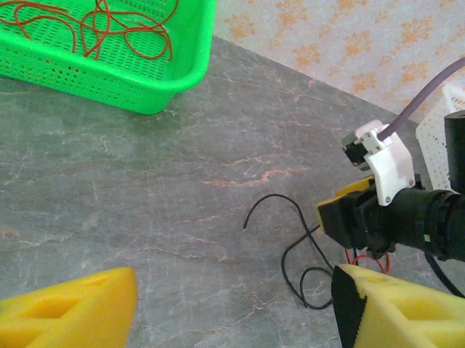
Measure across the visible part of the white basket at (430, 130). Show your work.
True size ≈ 19.2 cm
Opposite edges: (430, 178), (446, 85)
Size in pixels = √((446 - 430)² + (178 - 85)²) = 94 px
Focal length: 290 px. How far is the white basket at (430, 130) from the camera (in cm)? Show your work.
Distance from the camera = focal length × true size / size in pixels = 290 × 19.2 / 94 = 59.2 cm
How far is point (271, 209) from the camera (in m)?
0.405
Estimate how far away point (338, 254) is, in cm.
41.2
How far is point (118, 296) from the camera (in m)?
0.082
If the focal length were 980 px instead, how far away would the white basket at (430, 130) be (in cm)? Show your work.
Distance from the camera = focal length × true size / size in pixels = 980 × 19.2 / 94 = 200.2 cm
